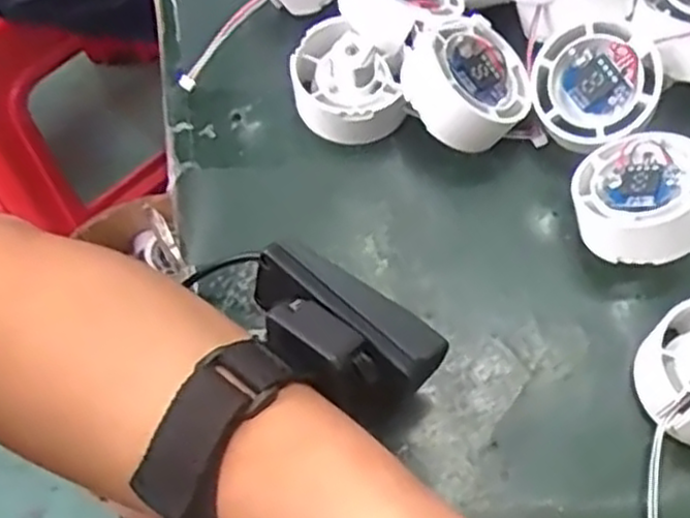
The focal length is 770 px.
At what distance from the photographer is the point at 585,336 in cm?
31.2

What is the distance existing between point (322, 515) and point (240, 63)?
0.820ft

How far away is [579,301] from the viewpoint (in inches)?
12.66

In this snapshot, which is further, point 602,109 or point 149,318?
point 602,109

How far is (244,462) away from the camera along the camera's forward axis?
22.7 cm

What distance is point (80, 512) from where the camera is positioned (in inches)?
41.15

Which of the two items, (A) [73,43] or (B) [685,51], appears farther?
(A) [73,43]

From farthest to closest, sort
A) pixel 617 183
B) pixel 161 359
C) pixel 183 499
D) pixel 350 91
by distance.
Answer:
pixel 350 91
pixel 617 183
pixel 161 359
pixel 183 499

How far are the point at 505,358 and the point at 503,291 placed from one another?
0.031 m

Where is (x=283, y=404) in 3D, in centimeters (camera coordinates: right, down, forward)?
(-1.9, 4.5, 23.6)

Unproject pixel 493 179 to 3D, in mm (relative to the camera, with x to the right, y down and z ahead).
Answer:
(68, -36, 350)

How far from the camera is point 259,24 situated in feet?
1.292

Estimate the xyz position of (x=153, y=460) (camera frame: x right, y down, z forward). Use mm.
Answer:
(-59, 62, 236)

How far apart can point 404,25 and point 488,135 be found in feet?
0.207

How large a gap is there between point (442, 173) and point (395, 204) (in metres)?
0.026

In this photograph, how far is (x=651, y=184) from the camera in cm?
30.9

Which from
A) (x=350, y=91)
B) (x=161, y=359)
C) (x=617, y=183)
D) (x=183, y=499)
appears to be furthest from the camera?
(x=350, y=91)

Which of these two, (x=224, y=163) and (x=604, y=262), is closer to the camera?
(x=604, y=262)

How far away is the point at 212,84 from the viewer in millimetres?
385

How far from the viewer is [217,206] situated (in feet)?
1.134

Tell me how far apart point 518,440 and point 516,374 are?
0.027 meters

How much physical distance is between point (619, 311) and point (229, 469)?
18.0 cm

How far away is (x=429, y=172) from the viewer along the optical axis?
0.353m
